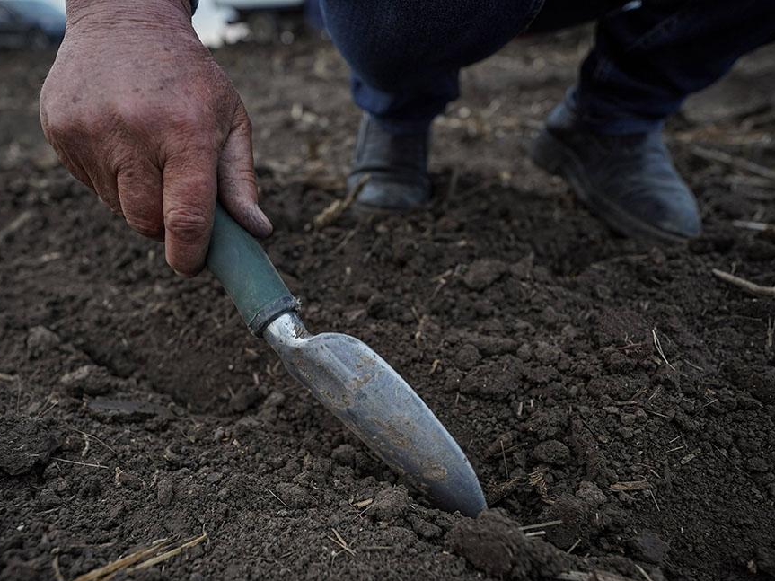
Of the garden trowel seen at [344, 376] and the shoe seen at [619, 178], nearest the camera position is the garden trowel.
The true width of the shoe seen at [619, 178] is 4 inches.
